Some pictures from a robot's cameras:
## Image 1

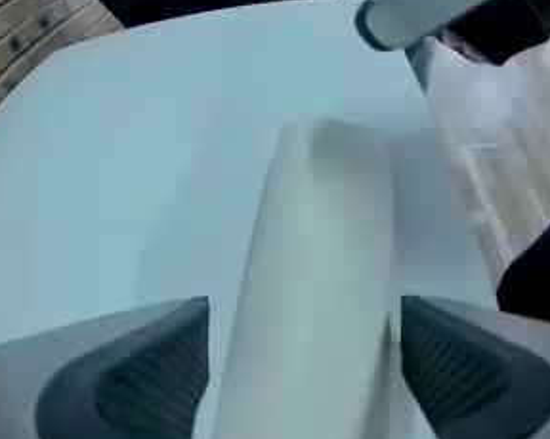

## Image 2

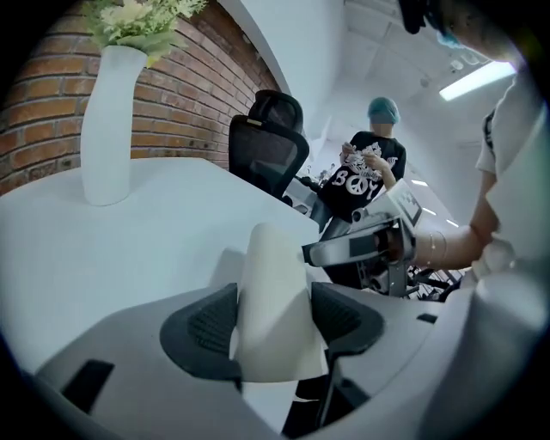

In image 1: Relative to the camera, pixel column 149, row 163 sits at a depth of 21cm.
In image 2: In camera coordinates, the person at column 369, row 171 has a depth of 71cm.
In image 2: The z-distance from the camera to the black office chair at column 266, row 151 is 56cm.
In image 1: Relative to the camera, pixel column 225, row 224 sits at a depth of 17cm.
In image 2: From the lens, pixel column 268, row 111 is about 47cm away.
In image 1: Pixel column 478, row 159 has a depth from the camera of 91cm.
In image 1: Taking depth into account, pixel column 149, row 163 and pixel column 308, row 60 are 17cm apart.
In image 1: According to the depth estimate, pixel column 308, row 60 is 25cm from the camera.
